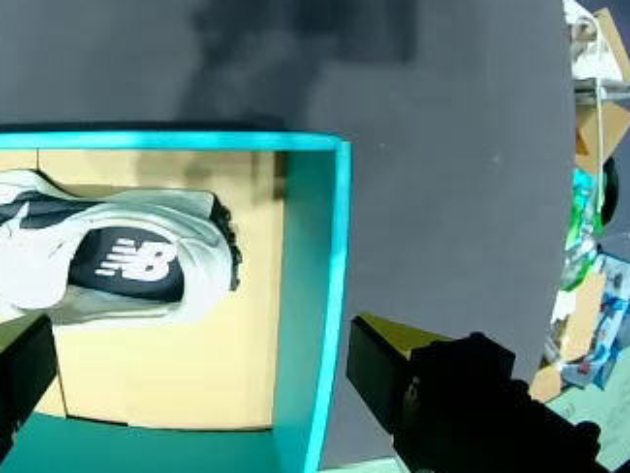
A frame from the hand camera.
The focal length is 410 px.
distance from the spot at (x=351, y=82) to the spot at (x=320, y=464) (inches)? Roughly 16.1 inches in a straight line.
Please give distance of the spot at (x=477, y=136) from the spot at (x=126, y=196). Use inches. My estimate is 13.0 inches.
Compute the depth of the spot at (x=477, y=136) in camera coordinates. Use inches. Around 15.1 inches.
What's the depth of the spot at (x=351, y=82) in this frame (inches)? It's about 13.3 inches away.
Estimate depth: the spot at (x=530, y=26). Use inches. 14.8 inches or so.
